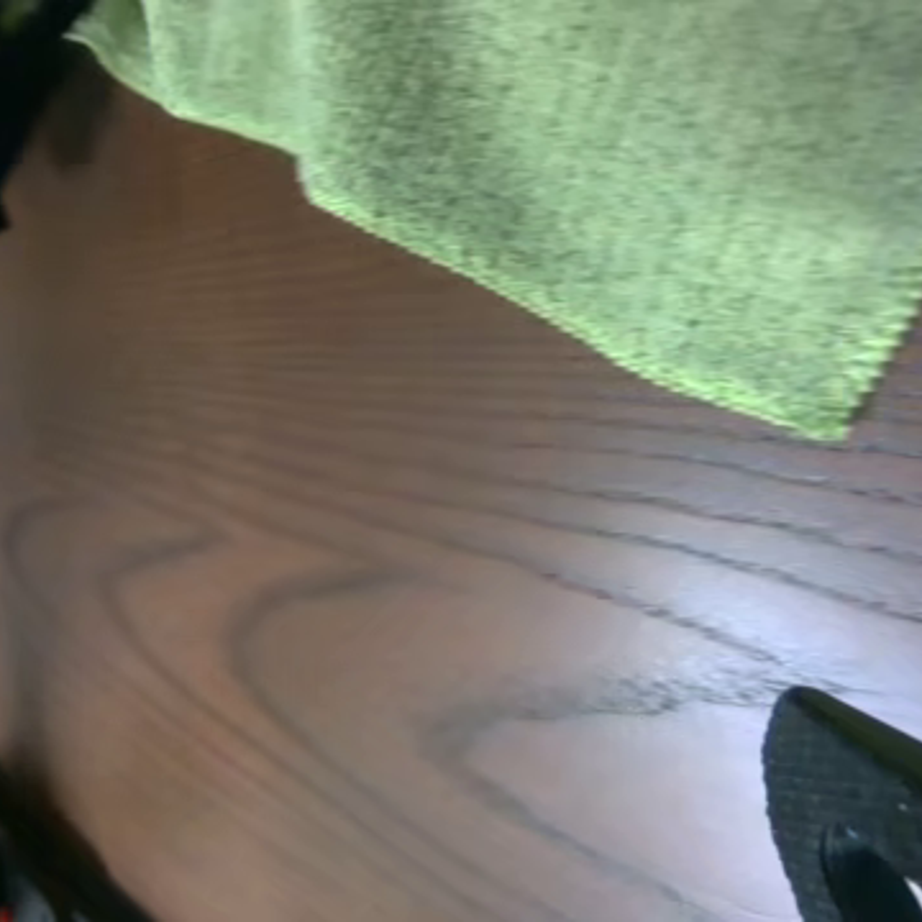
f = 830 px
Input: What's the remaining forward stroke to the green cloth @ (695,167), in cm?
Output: 9 centimetres
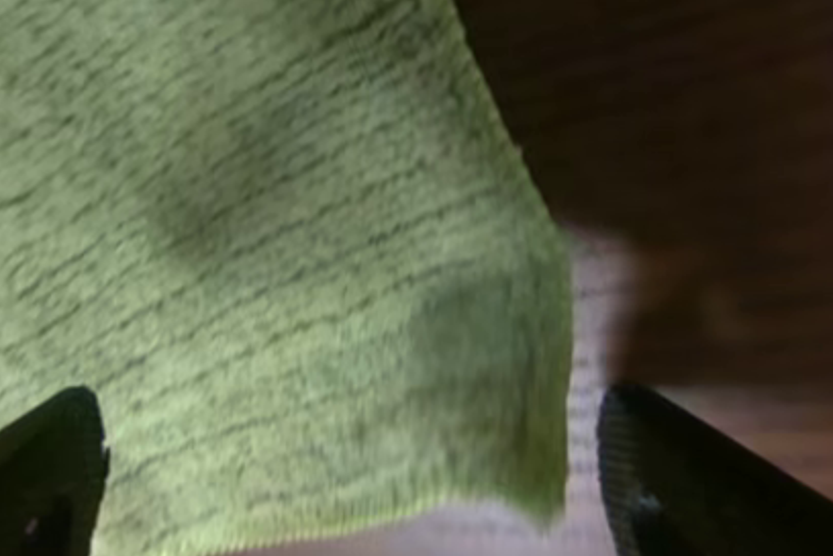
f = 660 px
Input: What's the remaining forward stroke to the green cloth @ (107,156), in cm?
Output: 3 centimetres
